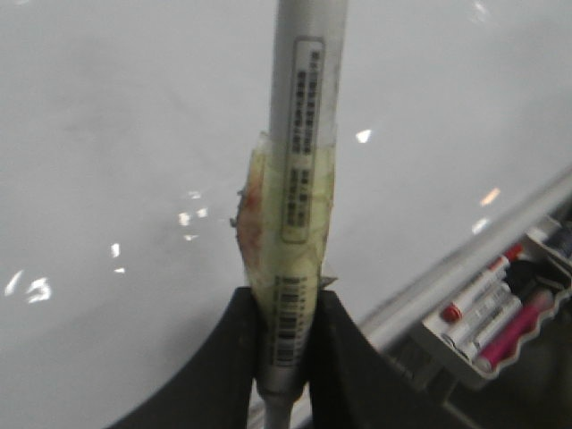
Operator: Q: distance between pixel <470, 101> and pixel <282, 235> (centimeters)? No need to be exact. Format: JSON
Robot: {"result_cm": 22}
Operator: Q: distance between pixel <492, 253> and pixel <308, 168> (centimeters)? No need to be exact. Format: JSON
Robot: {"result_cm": 22}
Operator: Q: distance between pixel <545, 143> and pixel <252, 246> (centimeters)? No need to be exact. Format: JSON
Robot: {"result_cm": 30}
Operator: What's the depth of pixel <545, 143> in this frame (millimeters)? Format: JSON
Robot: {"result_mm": 326}
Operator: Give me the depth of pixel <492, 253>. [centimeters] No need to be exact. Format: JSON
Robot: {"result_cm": 27}
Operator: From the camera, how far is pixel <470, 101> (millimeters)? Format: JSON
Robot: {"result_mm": 278}
